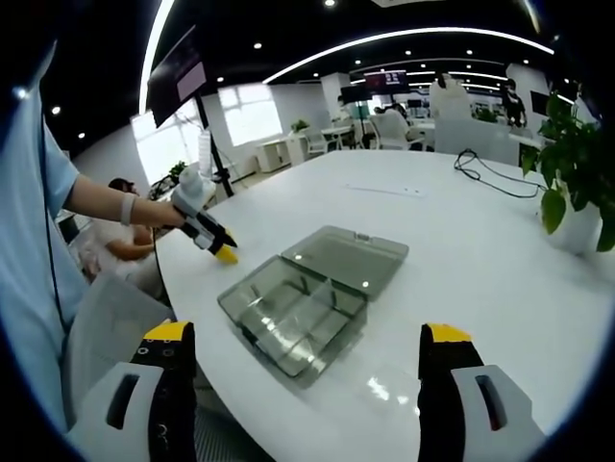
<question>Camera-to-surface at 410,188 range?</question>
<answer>About 514mm from the camera.</answer>
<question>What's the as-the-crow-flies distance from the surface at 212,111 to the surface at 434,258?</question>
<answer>Somewhere around 5240mm.</answer>
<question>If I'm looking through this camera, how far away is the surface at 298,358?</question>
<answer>Looks like 198mm.</answer>
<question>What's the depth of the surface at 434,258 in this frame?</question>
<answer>It's roughly 275mm from the lens.</answer>
